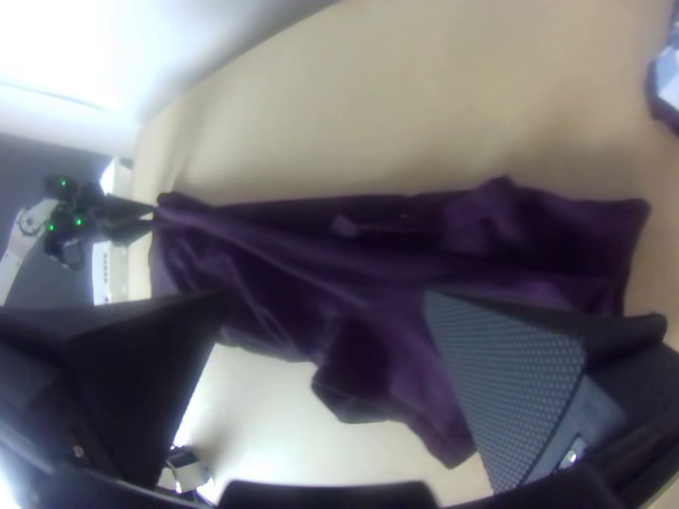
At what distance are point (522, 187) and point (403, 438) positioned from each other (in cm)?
22.8

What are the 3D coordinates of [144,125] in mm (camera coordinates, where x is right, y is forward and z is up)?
(-440, 591, 278)

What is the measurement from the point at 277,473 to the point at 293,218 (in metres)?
0.32

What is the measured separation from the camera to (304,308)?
0.29 m

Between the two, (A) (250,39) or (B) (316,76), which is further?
(A) (250,39)

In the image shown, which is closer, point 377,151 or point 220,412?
point 377,151

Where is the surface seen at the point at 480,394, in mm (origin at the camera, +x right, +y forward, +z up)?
(36, 72, -37)

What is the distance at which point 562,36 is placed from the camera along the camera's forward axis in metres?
0.17

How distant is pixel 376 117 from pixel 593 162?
18.9cm

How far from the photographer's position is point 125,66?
23.69 inches

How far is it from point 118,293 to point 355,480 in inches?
24.43

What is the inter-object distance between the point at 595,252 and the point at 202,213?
411 millimetres

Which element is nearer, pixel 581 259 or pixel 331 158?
pixel 581 259

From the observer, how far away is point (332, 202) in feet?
0.96

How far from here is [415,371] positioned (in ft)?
0.61

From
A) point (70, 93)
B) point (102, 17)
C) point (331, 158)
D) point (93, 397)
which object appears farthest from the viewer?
point (70, 93)

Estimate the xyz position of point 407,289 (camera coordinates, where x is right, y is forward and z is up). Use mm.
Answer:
(42, 197, -22)

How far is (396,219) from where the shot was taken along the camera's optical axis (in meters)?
0.25

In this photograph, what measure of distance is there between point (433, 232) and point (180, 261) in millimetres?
328

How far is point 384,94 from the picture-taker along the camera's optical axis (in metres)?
0.27

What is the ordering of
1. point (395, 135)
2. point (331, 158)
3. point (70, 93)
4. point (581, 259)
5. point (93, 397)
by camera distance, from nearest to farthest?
point (93, 397) < point (581, 259) < point (395, 135) < point (331, 158) < point (70, 93)

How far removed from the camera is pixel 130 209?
43.6 cm

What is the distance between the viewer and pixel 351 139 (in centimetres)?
28.6
